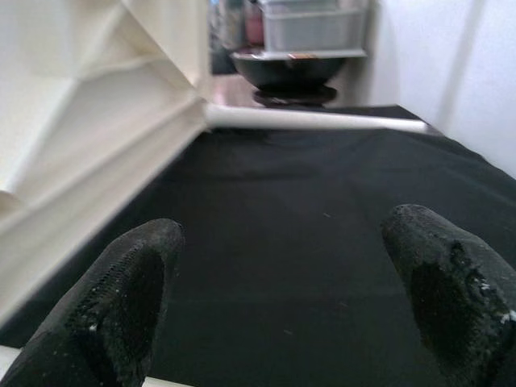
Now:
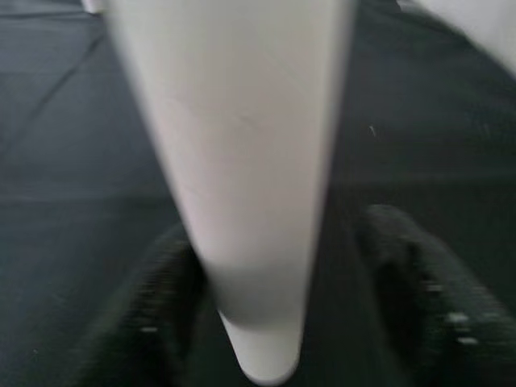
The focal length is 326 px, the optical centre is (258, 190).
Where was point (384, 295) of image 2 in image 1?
on the gripper
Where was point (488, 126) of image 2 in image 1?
out of view
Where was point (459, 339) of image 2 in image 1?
on the gripper
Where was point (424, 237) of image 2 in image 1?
on the gripper
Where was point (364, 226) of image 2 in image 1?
on the gripper
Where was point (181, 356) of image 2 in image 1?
on the gripper
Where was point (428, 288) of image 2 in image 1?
on the gripper
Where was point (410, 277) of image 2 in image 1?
on the gripper
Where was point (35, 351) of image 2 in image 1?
out of view
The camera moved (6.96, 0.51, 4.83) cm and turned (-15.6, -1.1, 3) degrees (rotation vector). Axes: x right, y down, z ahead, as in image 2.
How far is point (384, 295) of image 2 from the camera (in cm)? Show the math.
Match in image 1: it moves with the camera, so can't triangulate
Estimated depth: about 7.5 cm
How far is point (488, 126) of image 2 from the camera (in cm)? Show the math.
Match in image 1: out of view, so can't triangulate
Estimated depth: about 25.9 cm
